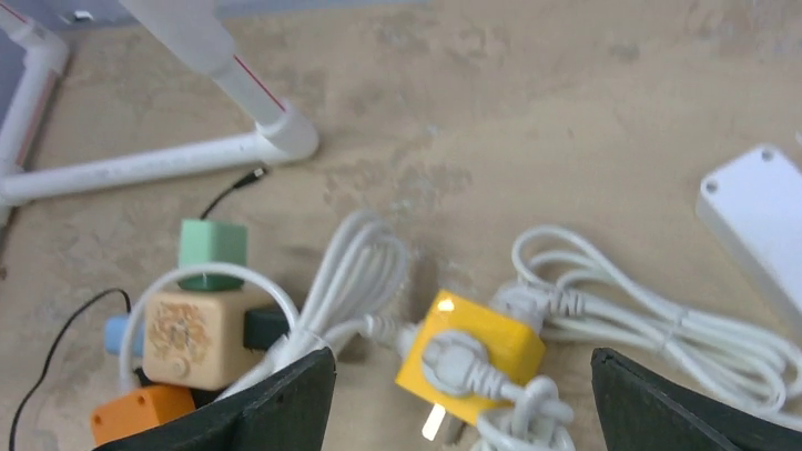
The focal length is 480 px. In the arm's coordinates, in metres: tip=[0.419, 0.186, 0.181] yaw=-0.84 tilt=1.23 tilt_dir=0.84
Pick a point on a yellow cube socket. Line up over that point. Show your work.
Yellow cube socket: at (514, 344)
Going straight down, the gripper lands at: (512, 394)
Gap right in the picture ≈ -0.004 m
Gap up in the picture ≈ 0.029 m
Picture right, in the arm's axes = (cos(yaw), sin(yaw)) = (cos(-0.84), sin(-0.84)) = (0.667, -0.745)
Picture up, in the arm's axes = (-sin(yaw), cos(yaw)) = (0.745, 0.667)
Move = gap right × picture right + gap up × picture up = -0.004 × (0.667, -0.745) + 0.029 × (0.745, 0.667) = (0.019, 0.022) m
Target = tip + move = (0.419, 0.186) + (0.019, 0.022) = (0.438, 0.208) m
Distance to move = √(0.019² + 0.022²) = 0.029 m
Lined up before moving (within 0.02 m)? 0.029 ≥ 0.02, so no
